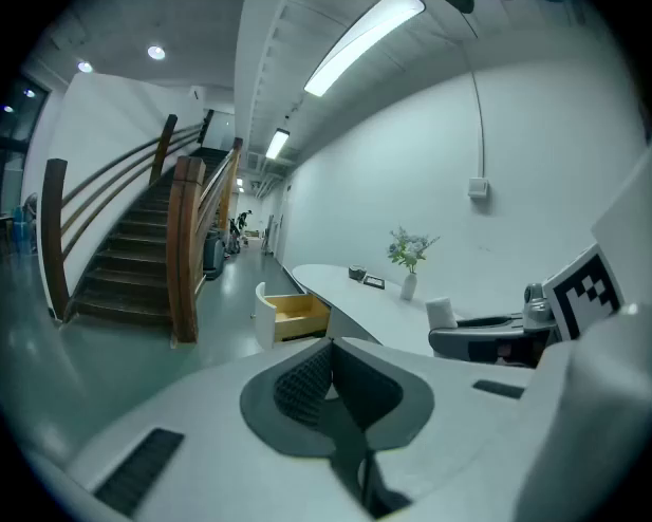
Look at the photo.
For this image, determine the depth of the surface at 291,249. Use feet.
9.2 ft

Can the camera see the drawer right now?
yes

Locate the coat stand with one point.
no coat stand in this image

